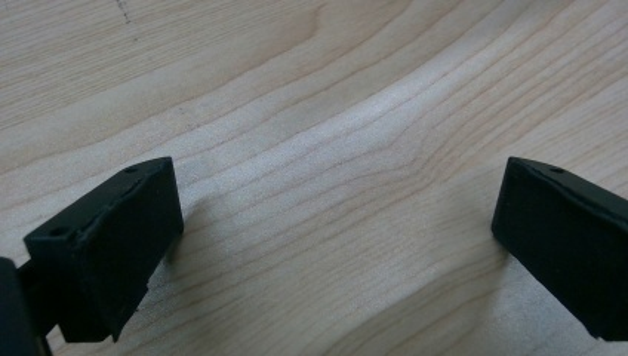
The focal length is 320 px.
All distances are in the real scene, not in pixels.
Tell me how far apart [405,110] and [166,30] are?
96 millimetres

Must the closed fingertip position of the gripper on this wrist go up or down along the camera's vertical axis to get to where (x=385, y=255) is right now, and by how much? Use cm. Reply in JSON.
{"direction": "down", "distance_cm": 2.1}

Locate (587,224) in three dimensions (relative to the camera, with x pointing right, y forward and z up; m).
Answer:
(0.052, 0.061, -0.009)

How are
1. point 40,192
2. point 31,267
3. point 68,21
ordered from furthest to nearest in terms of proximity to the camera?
point 68,21 → point 40,192 → point 31,267

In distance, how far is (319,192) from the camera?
0.333 ft

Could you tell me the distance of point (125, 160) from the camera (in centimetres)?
10.4

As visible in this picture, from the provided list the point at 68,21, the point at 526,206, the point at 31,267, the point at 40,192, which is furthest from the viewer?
the point at 68,21

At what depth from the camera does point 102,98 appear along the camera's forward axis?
0.113m

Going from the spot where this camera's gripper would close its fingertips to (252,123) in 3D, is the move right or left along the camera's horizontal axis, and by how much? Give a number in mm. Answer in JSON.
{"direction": "left", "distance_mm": 31}

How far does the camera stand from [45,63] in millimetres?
118

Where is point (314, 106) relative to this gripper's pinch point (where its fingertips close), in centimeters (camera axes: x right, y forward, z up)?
(-1.0, 0.1, 2.7)

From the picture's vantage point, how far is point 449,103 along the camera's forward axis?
11.4 centimetres

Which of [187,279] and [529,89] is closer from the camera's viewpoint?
[187,279]

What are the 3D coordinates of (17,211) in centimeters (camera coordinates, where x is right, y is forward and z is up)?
(-9.1, 9.8, -1.0)

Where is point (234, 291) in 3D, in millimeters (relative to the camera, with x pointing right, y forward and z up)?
(-22, 90, -32)

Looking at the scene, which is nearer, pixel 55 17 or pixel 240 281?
pixel 240 281

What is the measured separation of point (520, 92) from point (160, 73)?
0.131 m

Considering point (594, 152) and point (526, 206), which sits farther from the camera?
point (594, 152)

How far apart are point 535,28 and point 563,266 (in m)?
0.106

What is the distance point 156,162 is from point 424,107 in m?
0.088

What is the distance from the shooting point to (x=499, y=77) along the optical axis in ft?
0.389

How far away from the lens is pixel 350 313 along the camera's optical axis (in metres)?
0.088

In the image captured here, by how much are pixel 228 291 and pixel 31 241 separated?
0.163 feet

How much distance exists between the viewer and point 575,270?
64 mm

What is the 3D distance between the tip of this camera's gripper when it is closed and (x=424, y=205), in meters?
0.028

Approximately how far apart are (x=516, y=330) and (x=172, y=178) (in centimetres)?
10.0

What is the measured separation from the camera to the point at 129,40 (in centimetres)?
12.2
